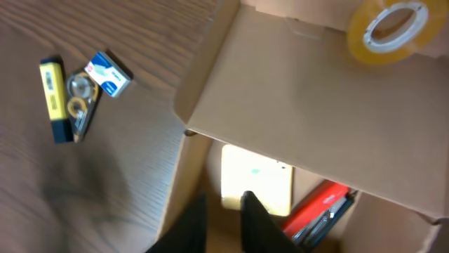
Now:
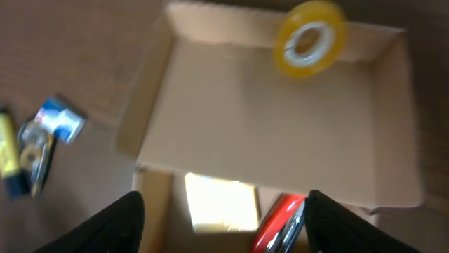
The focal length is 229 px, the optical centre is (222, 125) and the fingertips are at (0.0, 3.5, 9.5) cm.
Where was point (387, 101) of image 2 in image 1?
out of view
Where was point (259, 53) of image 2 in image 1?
[329, 34]
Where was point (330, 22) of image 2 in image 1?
[429, 3]
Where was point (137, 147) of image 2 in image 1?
[189, 110]
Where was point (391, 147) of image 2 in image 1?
out of view
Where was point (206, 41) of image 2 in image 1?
[272, 13]
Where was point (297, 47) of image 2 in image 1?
[377, 31]
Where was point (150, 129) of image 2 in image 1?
[204, 94]
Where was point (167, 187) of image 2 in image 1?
[204, 153]
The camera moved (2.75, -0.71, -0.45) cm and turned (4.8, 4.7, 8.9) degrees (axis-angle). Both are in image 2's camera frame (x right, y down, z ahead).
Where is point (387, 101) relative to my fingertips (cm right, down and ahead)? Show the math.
Same point in image 1: out of view, so can't triangulate
Depth ≈ 17.3 cm
Right of the camera ≈ 12.7 cm
Down from the camera ≈ -1.8 cm
From the fingertips = (right, down, depth) - fingertips = (12.7, -1.8, 17.3) - (0.0, 3.5, 9.5) = (12.7, -5.3, 7.8) cm
Between the fingers? no
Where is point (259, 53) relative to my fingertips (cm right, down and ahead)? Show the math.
Same point in image 1: (329, 34)
Lens distortion: small
With the camera's turn undone = (329, 34) rotated by (-4.8, -4.7, -8.9) degrees = (291, 45)
Disparity in x = 291 - 259 = 32 px
Pixels from centre = 291 - 222 = 69 px
Depth = (focal length * move right - pixels from centre * move ahead) / disparity = (229 * 2.75 - 69 * (-0.45)) / 32 = (629.75 - (-31.05)) / 32 = 660.8 / 32 = 20.6 cm
Right of the camera = (x - centre x) * depth / focal length = (259 - 222) * 20.6 / 229 = 3.3 cm
Down from the camera = (y - centre y) * depth / focal length = (53 - 125) * 20.6 / 229 = -6.5 cm
From the fingertips = (right, down, depth) - fingertips = (3.3, -6.5, 20.6) - (0.0, 3.5, 9.5) = (3.3, -10.0, 11.1) cm
Between the fingers? no
